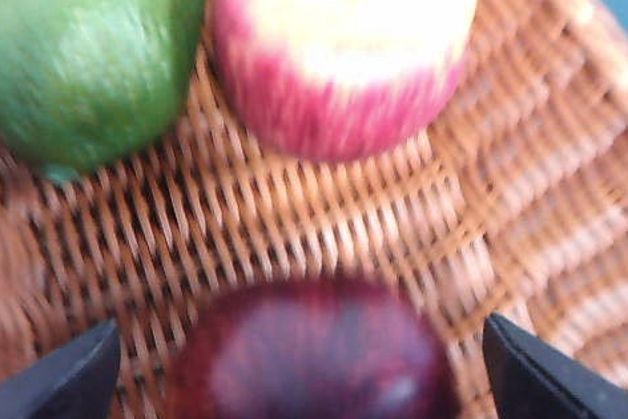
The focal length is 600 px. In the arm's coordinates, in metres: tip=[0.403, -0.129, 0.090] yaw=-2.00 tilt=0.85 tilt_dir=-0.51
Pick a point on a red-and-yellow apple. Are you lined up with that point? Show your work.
Red-and-yellow apple: at (347, 8)
Going straight down, the gripper lands at: (309, 334)
Offset right in the picture ~ 0.008 m
Offset up in the picture ~ 0.072 m
Picture right, in the arm's axes = (cos(yaw), sin(yaw)) = (cos(-2.00), sin(-2.00)) = (-0.416, -0.909)
Picture up, in the arm's axes = (-sin(yaw), cos(yaw)) = (0.909, -0.416)
Move = offset right * picture right + offset up * picture up = 0.008 * (-0.416, -0.909) + 0.072 * (0.909, -0.416) = (0.062, -0.037) m
Target = tip + move = (0.403, -0.129) + (0.062, -0.037) = (0.465, -0.166) m
Distance to move = sqrt(0.062**2 + (-0.037)**2) = 0.072 m
Lined up (within 0.02 m)? 0.072 >= 0.02, so no
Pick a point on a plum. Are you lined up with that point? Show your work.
Plum: at (314, 394)
Going straight down, the gripper lands at: (309, 334)
Offset right in the picture ~ 0.000 m
Offset up in the picture ~ -0.013 m
Picture right, in the arm's axes = (cos(yaw), sin(yaw)) = (cos(-2.00), sin(-2.00)) = (-0.416, -0.909)
Picture up, in the arm's axes = (-sin(yaw), cos(yaw)) = (0.909, -0.416)
Move = offset right * picture right + offset up * picture up = 0.000 * (-0.416, -0.909) + (-0.013) * (0.909, -0.416) = (-0.012, 0.005) m
Target = tip + move = (0.403, -0.129) + (-0.012, 0.005) = (0.391, -0.124) m
Distance to move = sqrt((-0.012)**2 + 0.005**2) = 0.013 m
Lined up (within 0.02 m)? 0.013 < 0.02, so yes
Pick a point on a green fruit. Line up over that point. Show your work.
Green fruit: at (89, 24)
Going straight down, the gripper lands at: (309, 334)
Offset right in the picture ~ -0.053 m
Offset up in the picture ~ 0.072 m
Picture right, in the arm's axes = (cos(yaw), sin(yaw)) = (cos(-2.00), sin(-2.00)) = (-0.416, -0.909)
Picture up, in the arm's axes = (-sin(yaw), cos(yaw)) = (0.909, -0.416)
Move = offset right * picture right + offset up * picture up = -0.053 * (-0.416, -0.909) + 0.072 * (0.909, -0.416) = (0.087, 0.018) m
Target = tip + move = (0.403, -0.129) + (0.087, 0.018) = (0.490, -0.111) m
Distance to move = sqrt(0.087**2 + 0.018**2) = 0.089 m
Lined up before the move (within 0.02 m)? 0.089 >= 0.02, so no
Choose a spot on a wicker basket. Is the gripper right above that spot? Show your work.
Wicker basket: at (559, 202)
Going straight down, the gripper lands at: (309, 334)
Offset right in the picture ~ 0.074 m
Offset up in the picture ~ 0.046 m
Picture right, in the arm's axes = (cos(yaw), sin(yaw)) = (cos(-2.00), sin(-2.00)) = (-0.416, -0.909)
Picture up, in the arm's axes = (-sin(yaw), cos(yaw)) = (0.909, -0.416)
Move = offset right * picture right + offset up * picture up = 0.074 * (-0.416, -0.909) + 0.046 * (0.909, -0.416) = (0.011, -0.086) m
Target = tip + move = (0.403, -0.129) + (0.011, -0.086) = (0.414, -0.215) m
Distance to move = sqrt(0.011**2 + (-0.086)**2) = 0.087 m
Lined up (within 0.02 m)? 0.087 >= 0.02, so no
